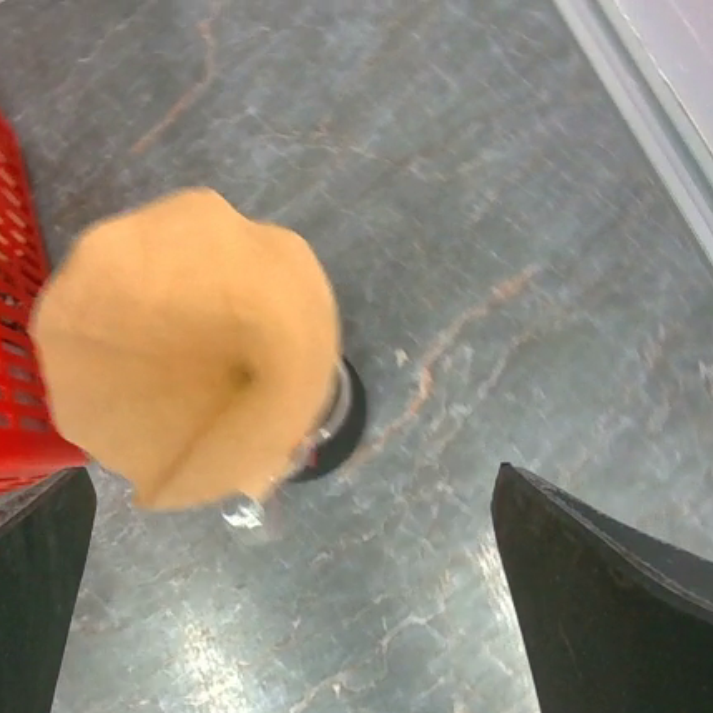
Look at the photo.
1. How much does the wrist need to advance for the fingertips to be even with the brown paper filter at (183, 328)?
That'd be 13.0 cm.
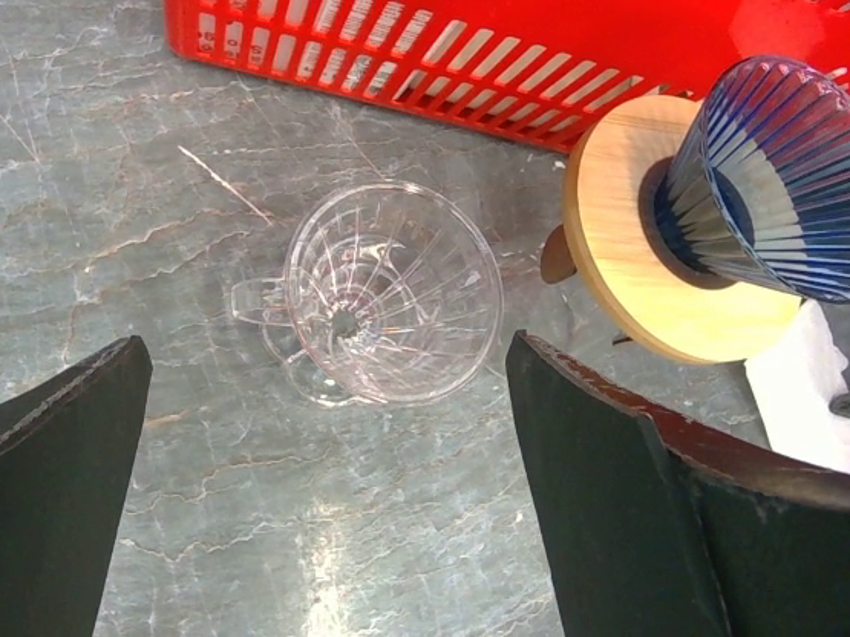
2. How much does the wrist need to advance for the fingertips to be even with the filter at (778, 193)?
That'd be 12.2 cm.
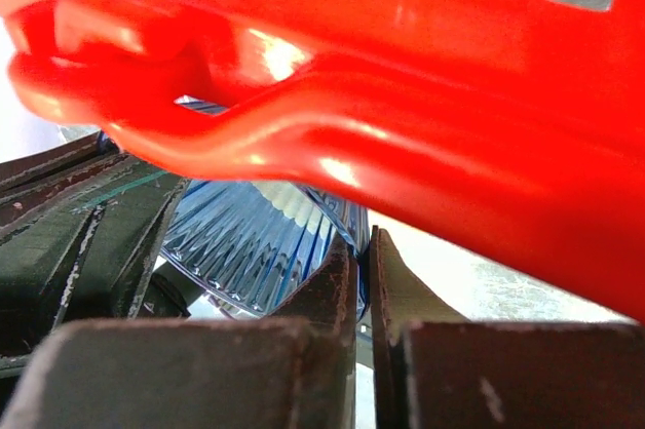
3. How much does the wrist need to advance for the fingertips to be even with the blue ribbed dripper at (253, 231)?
That'd be 1.7 cm.
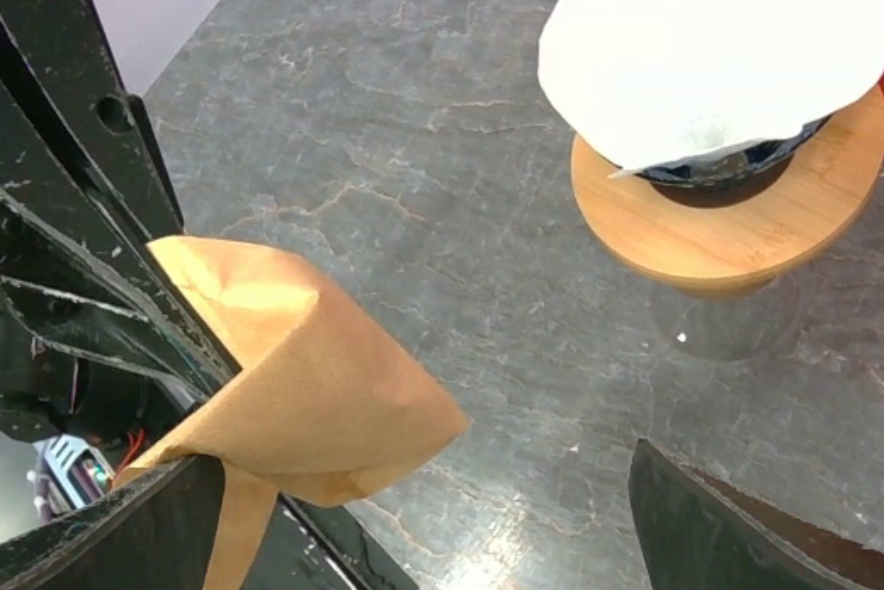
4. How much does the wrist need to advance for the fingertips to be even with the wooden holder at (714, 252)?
That'd be 13.3 cm.
